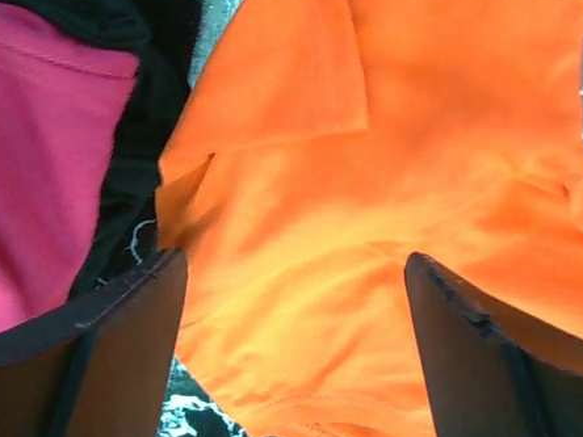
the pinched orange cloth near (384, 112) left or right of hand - right
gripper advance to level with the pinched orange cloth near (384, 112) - 6 cm
